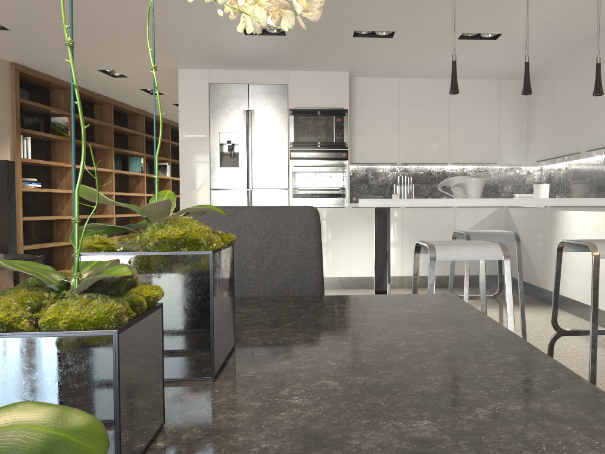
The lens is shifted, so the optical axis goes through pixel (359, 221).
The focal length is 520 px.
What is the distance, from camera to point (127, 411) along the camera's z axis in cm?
39

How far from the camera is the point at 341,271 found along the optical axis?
5978 millimetres

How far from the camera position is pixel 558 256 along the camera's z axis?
8.35ft

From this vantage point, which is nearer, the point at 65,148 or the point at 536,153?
the point at 536,153

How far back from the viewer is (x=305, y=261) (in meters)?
1.43

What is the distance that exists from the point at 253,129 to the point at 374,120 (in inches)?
56.3

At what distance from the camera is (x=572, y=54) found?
17.1 feet

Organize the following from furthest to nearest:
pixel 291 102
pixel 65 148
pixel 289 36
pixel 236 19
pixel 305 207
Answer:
pixel 65 148 > pixel 291 102 > pixel 289 36 > pixel 236 19 > pixel 305 207

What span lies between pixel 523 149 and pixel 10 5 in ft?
17.4

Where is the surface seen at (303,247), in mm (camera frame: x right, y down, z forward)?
(-155, 72, 1433)

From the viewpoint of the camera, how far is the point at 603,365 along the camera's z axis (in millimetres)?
3121

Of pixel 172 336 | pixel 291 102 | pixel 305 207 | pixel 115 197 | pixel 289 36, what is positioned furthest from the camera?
pixel 115 197

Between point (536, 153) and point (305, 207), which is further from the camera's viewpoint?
point (536, 153)

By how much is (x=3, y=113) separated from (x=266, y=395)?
6.15 metres

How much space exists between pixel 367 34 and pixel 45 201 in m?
4.50

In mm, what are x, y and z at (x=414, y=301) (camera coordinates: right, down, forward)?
(116, 169, 1098)

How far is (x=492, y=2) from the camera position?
3922mm

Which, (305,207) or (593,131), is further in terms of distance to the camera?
(593,131)

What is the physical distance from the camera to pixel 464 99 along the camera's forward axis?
629 cm

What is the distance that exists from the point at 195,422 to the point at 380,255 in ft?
6.88

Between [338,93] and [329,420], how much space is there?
18.6ft

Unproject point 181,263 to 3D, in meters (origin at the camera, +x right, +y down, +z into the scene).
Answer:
(-0.20, 0.05, 0.59)

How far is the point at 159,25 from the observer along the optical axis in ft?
14.5
